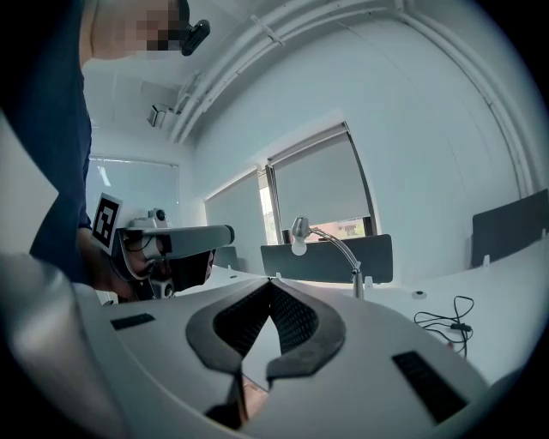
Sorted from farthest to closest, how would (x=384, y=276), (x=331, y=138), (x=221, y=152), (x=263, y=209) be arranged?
(x=221, y=152) → (x=263, y=209) → (x=331, y=138) → (x=384, y=276)

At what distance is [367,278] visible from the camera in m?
0.52

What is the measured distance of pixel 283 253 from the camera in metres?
0.83

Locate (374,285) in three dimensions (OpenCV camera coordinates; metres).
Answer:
(0.498, 0.336, 0.506)

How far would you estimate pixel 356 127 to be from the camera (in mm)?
584

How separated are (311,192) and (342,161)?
1.059 feet

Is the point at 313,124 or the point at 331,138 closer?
the point at 313,124

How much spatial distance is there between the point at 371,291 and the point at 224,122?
6.995 feet

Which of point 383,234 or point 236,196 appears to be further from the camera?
point 236,196

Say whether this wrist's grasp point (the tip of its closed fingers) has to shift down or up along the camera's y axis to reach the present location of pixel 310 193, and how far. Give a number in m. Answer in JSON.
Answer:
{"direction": "up", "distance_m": 0.243}

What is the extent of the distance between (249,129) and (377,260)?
1.41m

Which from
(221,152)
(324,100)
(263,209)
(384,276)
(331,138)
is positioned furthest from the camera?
(221,152)

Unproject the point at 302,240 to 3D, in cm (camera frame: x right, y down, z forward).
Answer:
(8.8, 7.2, 39.5)

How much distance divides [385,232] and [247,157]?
1177 mm

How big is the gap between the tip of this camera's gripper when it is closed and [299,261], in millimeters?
708

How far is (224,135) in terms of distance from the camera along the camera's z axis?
1.37 meters

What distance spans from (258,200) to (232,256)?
0.62 m

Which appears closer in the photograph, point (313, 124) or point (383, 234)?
point (383, 234)

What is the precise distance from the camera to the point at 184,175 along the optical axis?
181.8 centimetres

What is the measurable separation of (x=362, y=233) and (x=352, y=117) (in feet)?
2.59

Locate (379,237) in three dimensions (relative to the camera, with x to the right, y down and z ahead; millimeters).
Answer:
(480, 93, 491)

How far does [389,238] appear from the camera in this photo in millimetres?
464

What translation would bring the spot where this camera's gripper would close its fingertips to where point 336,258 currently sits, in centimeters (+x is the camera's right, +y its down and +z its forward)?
(33.4, 16.1, 51.5)

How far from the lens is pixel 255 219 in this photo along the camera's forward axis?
49.83 inches

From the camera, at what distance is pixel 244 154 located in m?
1.15

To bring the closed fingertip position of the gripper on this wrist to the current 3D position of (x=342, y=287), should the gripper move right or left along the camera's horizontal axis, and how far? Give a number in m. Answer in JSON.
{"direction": "right", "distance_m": 0.376}

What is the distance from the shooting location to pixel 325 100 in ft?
2.19
